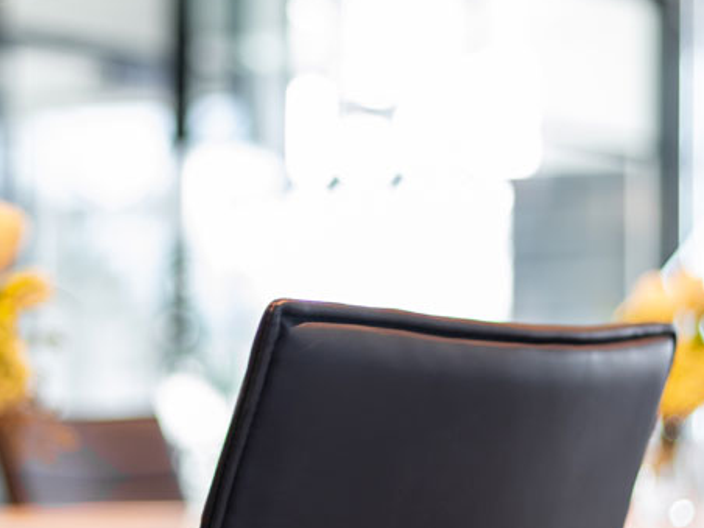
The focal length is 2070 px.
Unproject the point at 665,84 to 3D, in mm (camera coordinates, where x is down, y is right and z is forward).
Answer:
(-670, 1171, 7792)

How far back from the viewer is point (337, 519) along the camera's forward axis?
1442mm

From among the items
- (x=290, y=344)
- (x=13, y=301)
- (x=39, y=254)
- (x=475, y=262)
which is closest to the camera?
(x=290, y=344)

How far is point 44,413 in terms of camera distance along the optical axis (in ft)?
9.82

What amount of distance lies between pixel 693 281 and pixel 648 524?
57 centimetres

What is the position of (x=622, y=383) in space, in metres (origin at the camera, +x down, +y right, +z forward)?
(0.09, 0.21, 1.60)

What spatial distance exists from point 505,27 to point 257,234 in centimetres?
131

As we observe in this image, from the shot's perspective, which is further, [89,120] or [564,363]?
[89,120]

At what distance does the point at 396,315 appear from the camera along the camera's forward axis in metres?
1.44

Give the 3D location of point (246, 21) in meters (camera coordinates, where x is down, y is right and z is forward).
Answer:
(-0.77, -0.33, 6.55)

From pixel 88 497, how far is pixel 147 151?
2.79 meters

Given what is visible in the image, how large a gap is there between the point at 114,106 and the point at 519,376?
474cm

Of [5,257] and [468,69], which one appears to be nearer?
[5,257]

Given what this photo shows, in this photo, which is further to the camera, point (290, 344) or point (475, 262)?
point (475, 262)

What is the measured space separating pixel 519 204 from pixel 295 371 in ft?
19.1

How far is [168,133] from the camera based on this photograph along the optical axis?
20.8ft

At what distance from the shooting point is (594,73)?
24.7 feet

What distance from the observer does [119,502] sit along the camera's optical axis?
142 inches

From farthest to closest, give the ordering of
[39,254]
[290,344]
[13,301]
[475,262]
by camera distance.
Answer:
[475,262] > [39,254] > [13,301] > [290,344]

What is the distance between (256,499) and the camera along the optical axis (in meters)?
1.41

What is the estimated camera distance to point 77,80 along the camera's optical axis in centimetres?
600

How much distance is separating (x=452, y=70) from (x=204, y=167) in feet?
3.44

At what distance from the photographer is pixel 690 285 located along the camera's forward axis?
3.56 meters
